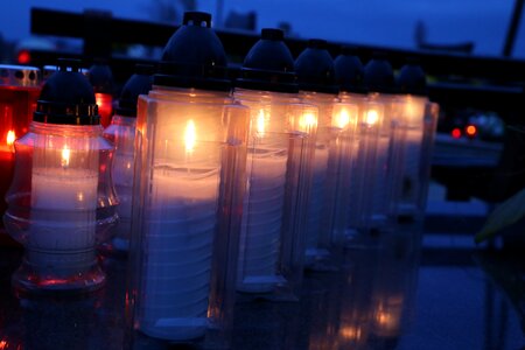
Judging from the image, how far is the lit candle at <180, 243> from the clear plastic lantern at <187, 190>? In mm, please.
Straight line: 48 mm.
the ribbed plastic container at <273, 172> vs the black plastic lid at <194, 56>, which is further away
The ribbed plastic container is further away.
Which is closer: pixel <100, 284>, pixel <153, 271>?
Pixel <153, 271> sits closer.
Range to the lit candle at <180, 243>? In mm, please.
The camera is 923 mm from the lit candle at <180, 243>.
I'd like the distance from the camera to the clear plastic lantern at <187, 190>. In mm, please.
917 mm.
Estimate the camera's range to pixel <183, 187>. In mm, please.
About 916 mm.
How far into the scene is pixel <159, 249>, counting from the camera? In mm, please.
Around 925 mm.
